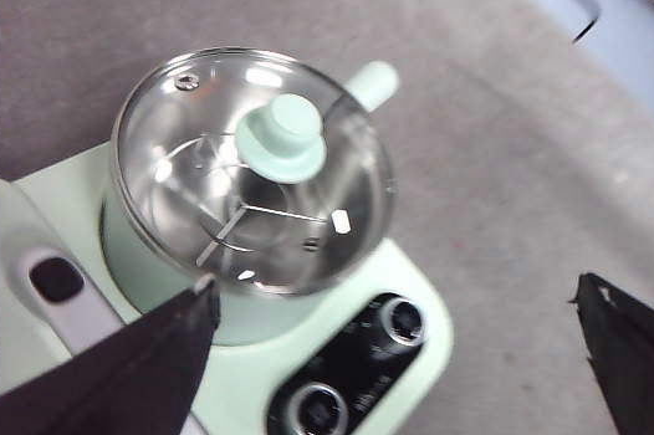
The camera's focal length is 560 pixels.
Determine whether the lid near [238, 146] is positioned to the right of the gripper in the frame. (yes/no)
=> no
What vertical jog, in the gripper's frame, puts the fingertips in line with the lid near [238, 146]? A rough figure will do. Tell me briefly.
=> The gripper should go 1 in down.
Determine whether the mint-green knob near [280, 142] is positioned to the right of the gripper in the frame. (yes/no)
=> no
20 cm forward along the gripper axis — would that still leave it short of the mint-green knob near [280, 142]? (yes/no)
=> no
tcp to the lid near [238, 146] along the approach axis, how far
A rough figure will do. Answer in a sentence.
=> For the fingertips to be even with the lid near [238, 146], the arm must advance 7 in.
